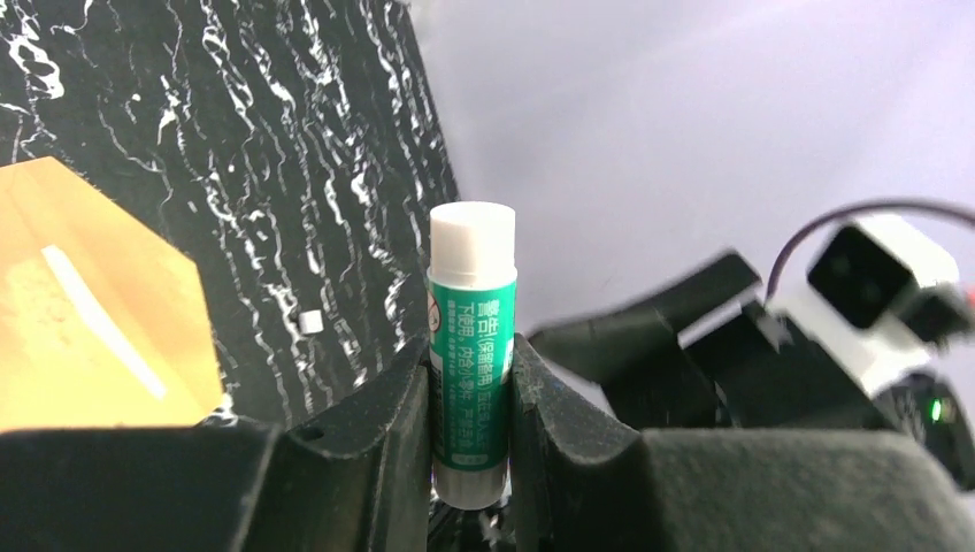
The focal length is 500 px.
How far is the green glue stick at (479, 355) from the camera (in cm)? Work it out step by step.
True span ≈ 1.8 cm
Opposite edges: (431, 355), (512, 355)
Apparent span = 512 - 431 = 81 px
Distance = focal length · true span / apparent span = 500 · 1.8 / 81 = 11.1 cm
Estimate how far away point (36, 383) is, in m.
0.31
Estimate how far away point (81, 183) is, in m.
0.35
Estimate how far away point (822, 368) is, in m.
0.22
